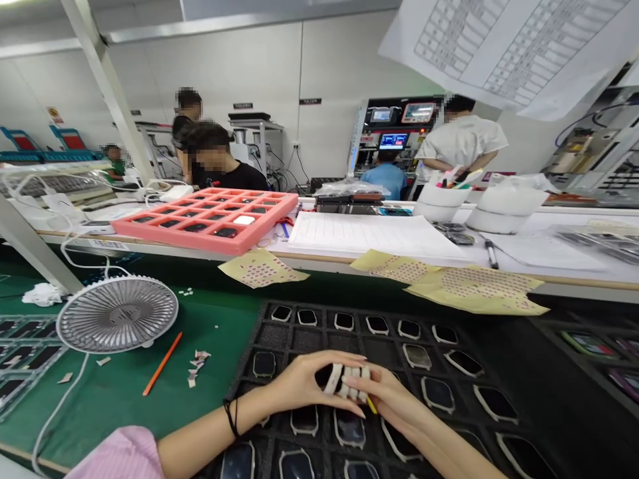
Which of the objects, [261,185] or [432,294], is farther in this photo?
[261,185]

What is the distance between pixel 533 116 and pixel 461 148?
2048mm

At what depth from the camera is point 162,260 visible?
2.304 ft

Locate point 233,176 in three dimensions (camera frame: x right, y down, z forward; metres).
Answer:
(-0.481, -0.471, 1.116)

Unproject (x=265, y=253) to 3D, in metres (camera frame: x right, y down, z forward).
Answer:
(-0.101, 0.035, 0.380)

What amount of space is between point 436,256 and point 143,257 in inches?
36.28

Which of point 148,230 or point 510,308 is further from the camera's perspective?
point 510,308

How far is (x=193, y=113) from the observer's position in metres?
1.509

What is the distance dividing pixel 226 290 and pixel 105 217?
405mm

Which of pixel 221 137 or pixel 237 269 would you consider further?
pixel 221 137

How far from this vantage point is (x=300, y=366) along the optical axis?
0.295m

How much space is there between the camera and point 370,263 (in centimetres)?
37.8

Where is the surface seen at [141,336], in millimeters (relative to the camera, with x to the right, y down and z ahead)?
(-319, 233, 322)

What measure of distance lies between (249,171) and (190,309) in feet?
3.234

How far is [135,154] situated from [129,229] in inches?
19.58

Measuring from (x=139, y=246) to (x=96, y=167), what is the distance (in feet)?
1.825

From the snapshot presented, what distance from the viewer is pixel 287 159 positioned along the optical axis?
10.292 ft

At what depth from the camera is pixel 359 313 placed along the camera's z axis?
1.697ft

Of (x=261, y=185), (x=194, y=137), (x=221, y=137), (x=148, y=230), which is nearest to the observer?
(x=148, y=230)

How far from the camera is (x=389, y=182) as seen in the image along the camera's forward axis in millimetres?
2385

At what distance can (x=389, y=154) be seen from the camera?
2.318 m

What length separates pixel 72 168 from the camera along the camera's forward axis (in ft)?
1.625

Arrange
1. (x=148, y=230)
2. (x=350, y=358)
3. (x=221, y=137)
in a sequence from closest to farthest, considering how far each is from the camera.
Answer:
(x=350, y=358) → (x=148, y=230) → (x=221, y=137)
